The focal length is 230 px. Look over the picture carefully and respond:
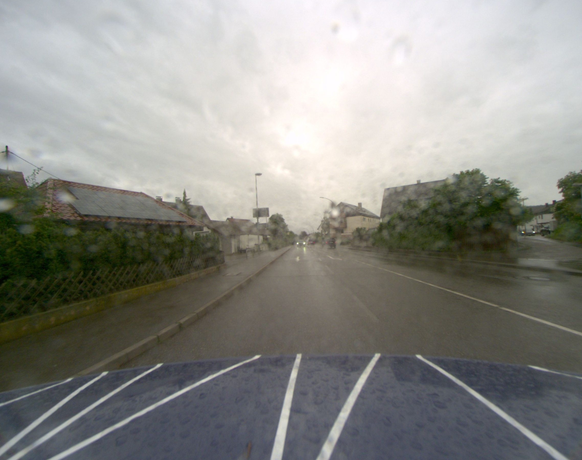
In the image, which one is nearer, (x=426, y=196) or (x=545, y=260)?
(x=545, y=260)

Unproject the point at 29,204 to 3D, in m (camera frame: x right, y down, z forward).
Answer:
(-6.82, -0.64, 6.41)

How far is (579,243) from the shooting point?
1444 centimetres

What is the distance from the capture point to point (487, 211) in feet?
44.8

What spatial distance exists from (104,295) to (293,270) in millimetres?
7920

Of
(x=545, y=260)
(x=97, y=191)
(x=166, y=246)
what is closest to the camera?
(x=166, y=246)

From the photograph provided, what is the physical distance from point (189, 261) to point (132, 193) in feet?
35.2

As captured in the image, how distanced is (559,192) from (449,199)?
1408 centimetres

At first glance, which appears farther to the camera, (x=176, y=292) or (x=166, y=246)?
(x=166, y=246)

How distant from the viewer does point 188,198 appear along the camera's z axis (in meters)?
40.2

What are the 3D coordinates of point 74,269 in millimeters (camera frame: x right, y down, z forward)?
(-4480, 835, 4995)

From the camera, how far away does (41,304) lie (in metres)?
4.09

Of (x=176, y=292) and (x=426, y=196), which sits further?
(x=426, y=196)

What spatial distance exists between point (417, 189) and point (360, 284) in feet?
100

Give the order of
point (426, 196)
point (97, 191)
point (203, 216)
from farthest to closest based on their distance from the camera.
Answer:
point (203, 216) > point (426, 196) > point (97, 191)

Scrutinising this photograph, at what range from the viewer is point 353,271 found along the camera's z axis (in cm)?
1110

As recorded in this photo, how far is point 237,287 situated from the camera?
7704mm

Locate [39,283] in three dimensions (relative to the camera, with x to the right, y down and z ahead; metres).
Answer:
(-4.58, 0.99, 4.41)

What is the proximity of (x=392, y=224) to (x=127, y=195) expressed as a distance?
72.5 feet

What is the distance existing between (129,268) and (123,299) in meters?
0.94

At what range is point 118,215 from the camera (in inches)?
477

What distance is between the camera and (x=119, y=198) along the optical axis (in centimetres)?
1433

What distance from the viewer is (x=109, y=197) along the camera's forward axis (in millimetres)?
13727
